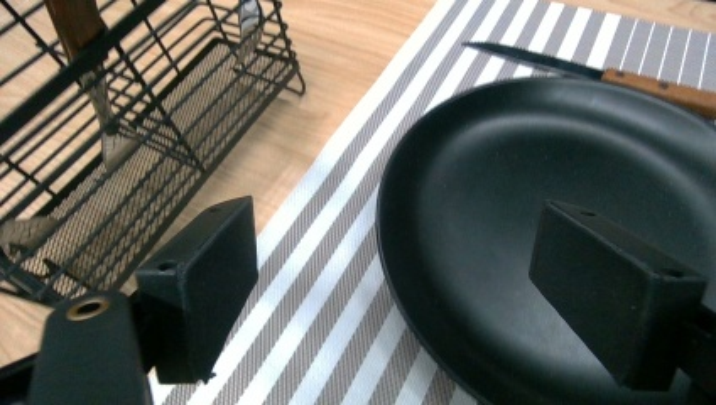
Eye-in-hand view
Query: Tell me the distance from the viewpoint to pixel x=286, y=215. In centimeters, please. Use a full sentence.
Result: From the viewpoint of this photo, pixel x=286, y=215 is 23.6 centimeters away.
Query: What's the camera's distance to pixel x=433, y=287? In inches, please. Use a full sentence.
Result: Pixel x=433, y=287 sits 7.4 inches from the camera.
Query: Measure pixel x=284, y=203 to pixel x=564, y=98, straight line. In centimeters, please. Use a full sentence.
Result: The 3D distance between pixel x=284, y=203 and pixel x=564, y=98 comes to 19.6 centimeters.
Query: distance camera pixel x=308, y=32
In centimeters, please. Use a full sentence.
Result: The depth of pixel x=308, y=32 is 33.5 centimeters.
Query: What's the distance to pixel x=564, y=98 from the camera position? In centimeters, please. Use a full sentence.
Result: The estimated depth of pixel x=564, y=98 from the camera is 23.9 centimeters.
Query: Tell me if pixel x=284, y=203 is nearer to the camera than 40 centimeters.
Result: Yes
